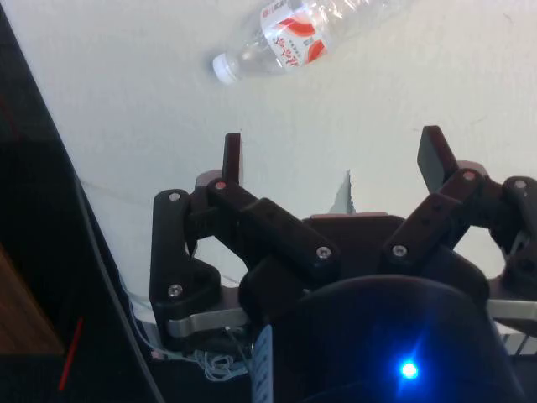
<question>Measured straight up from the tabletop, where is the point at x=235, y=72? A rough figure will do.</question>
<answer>4 centimetres</answer>
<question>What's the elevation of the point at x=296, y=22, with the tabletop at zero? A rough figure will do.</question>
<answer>6 centimetres</answer>
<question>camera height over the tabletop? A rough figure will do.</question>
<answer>53 centimetres</answer>
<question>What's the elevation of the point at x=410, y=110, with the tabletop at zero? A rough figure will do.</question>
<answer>0 centimetres</answer>
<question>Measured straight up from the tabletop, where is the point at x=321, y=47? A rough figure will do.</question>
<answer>6 centimetres</answer>
